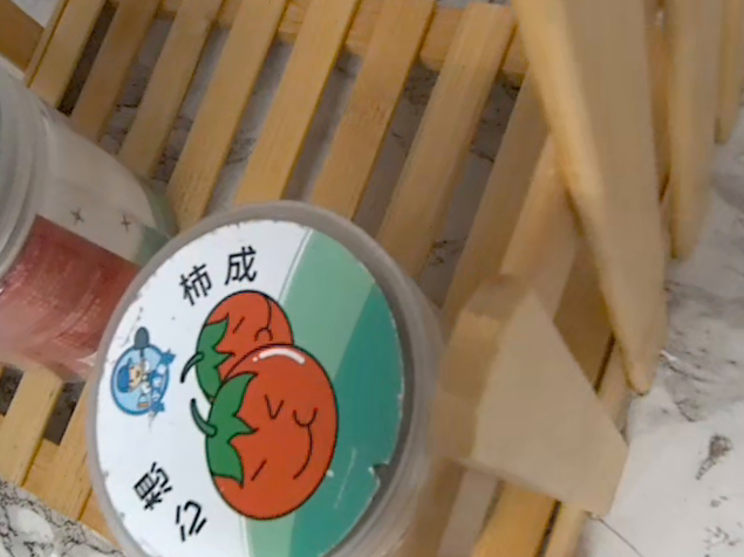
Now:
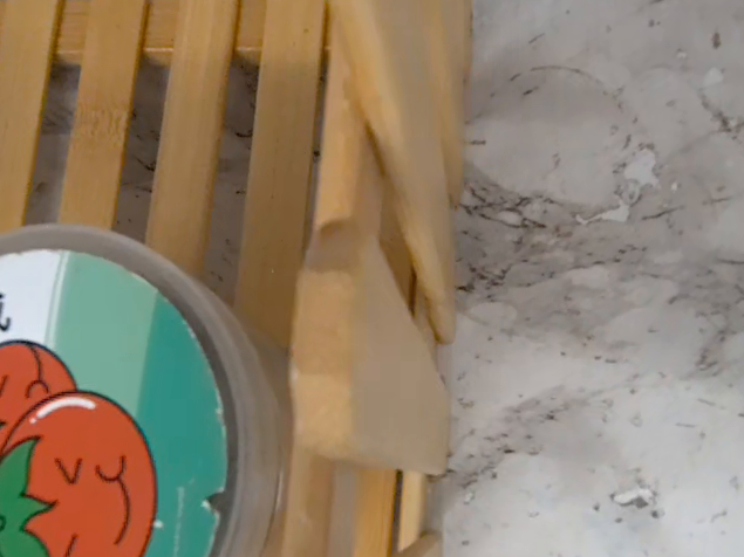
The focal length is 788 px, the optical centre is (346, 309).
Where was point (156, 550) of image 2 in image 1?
moved
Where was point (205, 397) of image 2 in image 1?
moved
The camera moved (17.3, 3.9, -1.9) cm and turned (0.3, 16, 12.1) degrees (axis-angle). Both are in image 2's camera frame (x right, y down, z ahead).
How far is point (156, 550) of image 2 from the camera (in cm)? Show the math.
Match in image 1: it moved, so can't triangulate
Depth by eye ≈ 13.2 cm
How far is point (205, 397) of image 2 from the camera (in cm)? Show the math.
Match in image 1: it moved, so can't triangulate
Depth by eye ≈ 13.6 cm
